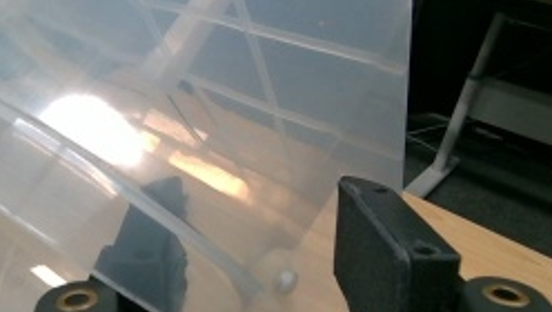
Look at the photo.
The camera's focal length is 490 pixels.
[request] is point (201, 281) closer than 1.8 in to the camera
[reply] no
[request] What's the spatial distance between point (201, 281) and point (550, 201)? I need it in inches.
[reply] 77.3 in
[request] What depth does the camera see point (159, 228) at? I need it in inches.
[reply] 2.9 in
[request] Range to point (550, 201)? I need it in inches.
[reply] 70.4 in
[request] What's the as-the-crow-flies distance from point (159, 228) to point (228, 299)? I need it in inches.
[reply] 0.8 in
[request] Range to point (199, 288)? I need it in inches.
[reply] 3.1 in
[request] I need the actual distance from point (199, 288) to point (446, 295), not the on-screen one. I need it in inches.
[reply] 1.5 in
